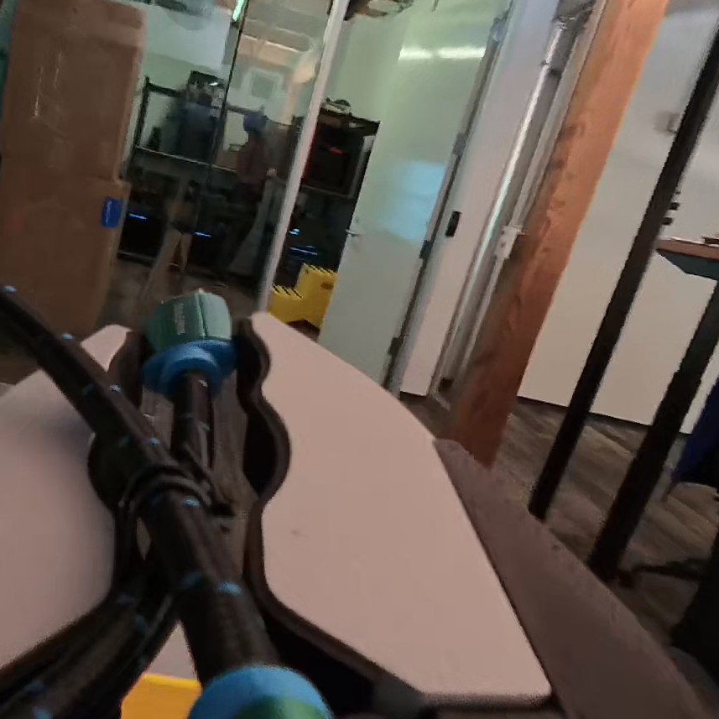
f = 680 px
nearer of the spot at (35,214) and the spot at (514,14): the spot at (35,214)
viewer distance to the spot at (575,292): 5.17 m
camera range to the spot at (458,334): 4.99 m
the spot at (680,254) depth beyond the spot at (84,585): 2.32 m
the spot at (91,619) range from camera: 0.07 m
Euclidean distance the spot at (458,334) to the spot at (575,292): 0.85 m
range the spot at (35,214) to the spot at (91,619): 3.12 m
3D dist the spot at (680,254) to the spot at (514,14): 2.25 m
